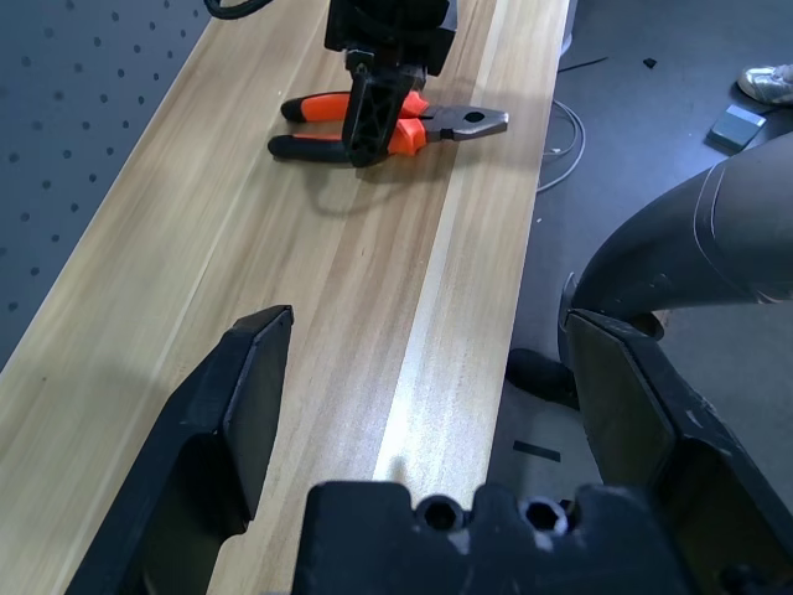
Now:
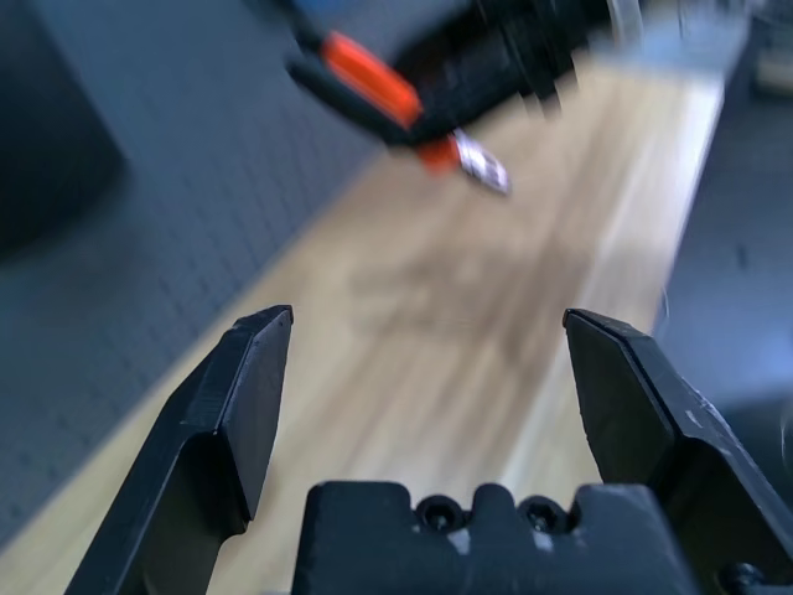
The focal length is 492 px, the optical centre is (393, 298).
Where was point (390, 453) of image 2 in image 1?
hidden
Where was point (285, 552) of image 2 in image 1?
hidden
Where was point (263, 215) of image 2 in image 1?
[61, 99]
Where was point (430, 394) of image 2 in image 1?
[318, 260]
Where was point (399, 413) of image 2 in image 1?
[288, 289]
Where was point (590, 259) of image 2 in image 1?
[469, 67]
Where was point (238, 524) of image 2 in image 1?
on the gripper
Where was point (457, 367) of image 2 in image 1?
[342, 223]
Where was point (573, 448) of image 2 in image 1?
[478, 276]
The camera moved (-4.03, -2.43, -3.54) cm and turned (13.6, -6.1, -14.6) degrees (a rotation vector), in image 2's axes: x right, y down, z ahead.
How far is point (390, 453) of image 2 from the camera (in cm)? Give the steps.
In image 1: hidden, so can't triangulate
Depth ≈ 30.3 cm
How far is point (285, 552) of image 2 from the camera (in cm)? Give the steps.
In image 1: hidden, so can't triangulate
Depth ≈ 27.0 cm
